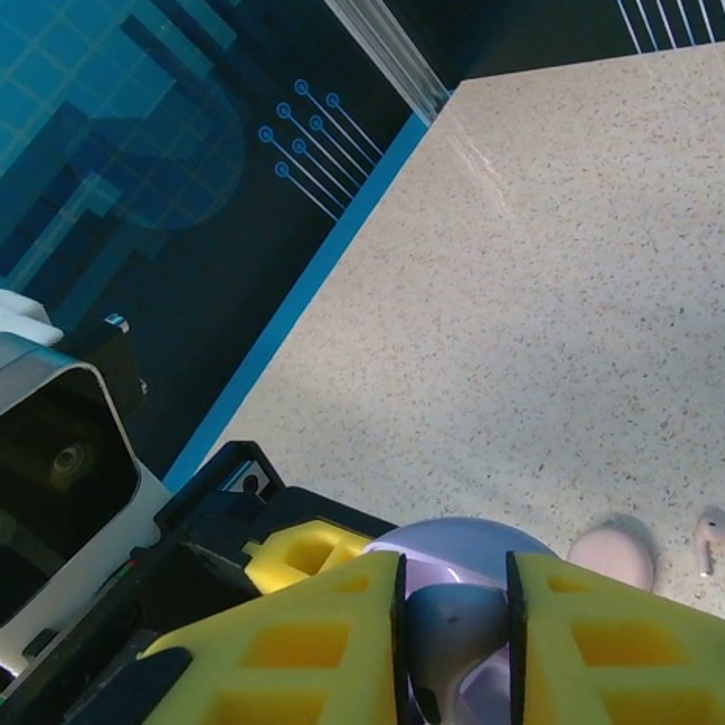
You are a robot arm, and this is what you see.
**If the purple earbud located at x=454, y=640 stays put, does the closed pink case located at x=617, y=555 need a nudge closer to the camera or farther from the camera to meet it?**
closer

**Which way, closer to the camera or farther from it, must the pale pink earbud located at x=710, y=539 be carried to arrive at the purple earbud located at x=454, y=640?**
closer

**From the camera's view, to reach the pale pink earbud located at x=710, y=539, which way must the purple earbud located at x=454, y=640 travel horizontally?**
right

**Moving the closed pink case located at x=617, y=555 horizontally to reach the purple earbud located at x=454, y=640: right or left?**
left

